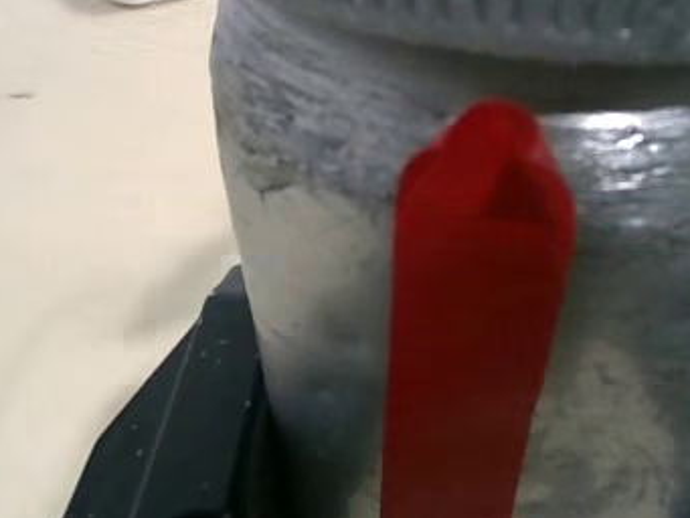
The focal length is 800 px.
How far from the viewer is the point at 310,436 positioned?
0.063 m

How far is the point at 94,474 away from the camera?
0.063m

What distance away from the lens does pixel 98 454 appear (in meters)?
0.064

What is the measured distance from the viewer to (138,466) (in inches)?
2.45

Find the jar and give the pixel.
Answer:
[527, 344]

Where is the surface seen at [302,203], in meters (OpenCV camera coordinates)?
(-0.003, -0.004, 0.056)

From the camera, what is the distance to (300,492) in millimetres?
68

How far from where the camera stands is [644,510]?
0.059 metres

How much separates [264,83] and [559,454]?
33mm

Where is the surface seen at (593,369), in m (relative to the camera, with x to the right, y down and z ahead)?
(0.017, 0.007, 0.053)

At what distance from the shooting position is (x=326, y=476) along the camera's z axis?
0.209ft

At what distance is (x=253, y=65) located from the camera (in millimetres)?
57
